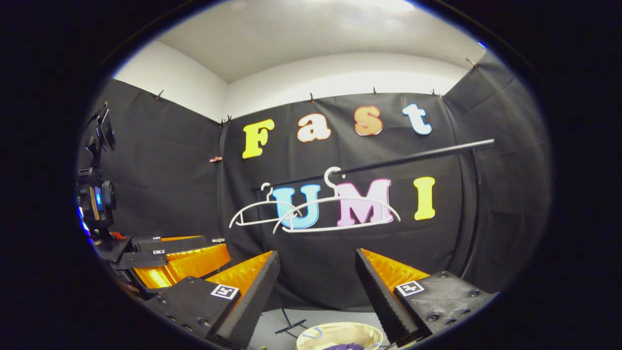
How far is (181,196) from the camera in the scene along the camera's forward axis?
818 millimetres

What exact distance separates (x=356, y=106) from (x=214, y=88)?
1940mm

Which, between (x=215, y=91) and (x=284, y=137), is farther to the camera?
(x=215, y=91)

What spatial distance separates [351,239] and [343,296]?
55.7 centimetres

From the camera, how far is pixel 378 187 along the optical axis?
2.909ft

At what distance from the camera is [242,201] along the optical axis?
104.7 centimetres

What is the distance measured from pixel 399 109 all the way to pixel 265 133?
1028 mm

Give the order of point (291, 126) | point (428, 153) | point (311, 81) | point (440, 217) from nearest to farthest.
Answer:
point (428, 153)
point (440, 217)
point (291, 126)
point (311, 81)

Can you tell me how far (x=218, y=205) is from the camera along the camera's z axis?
1.041 m

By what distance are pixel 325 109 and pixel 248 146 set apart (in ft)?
2.141

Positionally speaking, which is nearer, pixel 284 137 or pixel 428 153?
pixel 428 153

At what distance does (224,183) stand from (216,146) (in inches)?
14.75

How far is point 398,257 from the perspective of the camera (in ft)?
2.579

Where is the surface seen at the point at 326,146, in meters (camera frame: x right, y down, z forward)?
(0.099, -0.212, 1.023)

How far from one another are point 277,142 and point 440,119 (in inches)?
50.98

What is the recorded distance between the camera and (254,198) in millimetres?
1059

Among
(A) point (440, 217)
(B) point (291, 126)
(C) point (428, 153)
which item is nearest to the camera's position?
(C) point (428, 153)

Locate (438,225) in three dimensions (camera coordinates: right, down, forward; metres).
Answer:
(0.838, 0.364, 0.746)

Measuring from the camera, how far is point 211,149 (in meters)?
1.092

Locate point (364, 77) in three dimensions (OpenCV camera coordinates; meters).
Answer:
(0.607, -1.271, 1.436)

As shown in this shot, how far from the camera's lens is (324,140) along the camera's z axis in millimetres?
1034

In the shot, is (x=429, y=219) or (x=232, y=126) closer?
(x=429, y=219)

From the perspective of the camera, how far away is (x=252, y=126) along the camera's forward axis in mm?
1157
